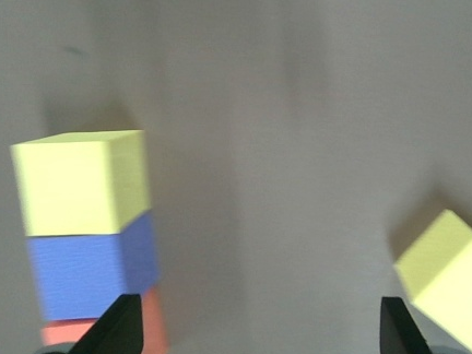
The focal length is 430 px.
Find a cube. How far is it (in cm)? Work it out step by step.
Pixel: (83, 272)
Edges: (36, 283), (156, 257)
Apparent size = sqrt((156 - 36)^2 + (283 - 257)^2) = 123 px
Physical size: about 8.3 cm
Distance from the camera = focal length * physical size / apparent size = 430 * 8.3 / 123 = 29.0 cm
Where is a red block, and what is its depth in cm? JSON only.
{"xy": [57, 332], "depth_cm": 29.1}
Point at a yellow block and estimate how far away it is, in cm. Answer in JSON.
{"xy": [462, 283], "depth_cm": 26.8}
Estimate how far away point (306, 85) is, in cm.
31.0
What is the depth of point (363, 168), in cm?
31.9
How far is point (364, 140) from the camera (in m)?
0.315
